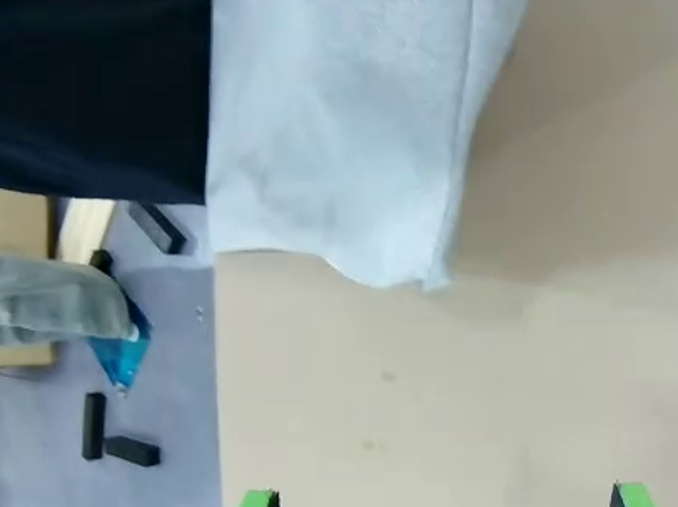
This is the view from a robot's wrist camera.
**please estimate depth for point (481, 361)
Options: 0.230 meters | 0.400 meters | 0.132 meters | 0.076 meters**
0.400 meters

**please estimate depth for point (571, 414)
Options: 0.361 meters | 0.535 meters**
0.361 meters

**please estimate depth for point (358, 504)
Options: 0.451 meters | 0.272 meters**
0.451 meters

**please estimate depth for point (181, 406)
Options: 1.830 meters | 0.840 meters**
1.830 meters

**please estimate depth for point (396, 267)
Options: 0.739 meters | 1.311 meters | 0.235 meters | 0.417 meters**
0.417 meters

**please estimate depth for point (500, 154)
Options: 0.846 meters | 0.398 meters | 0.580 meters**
0.398 meters

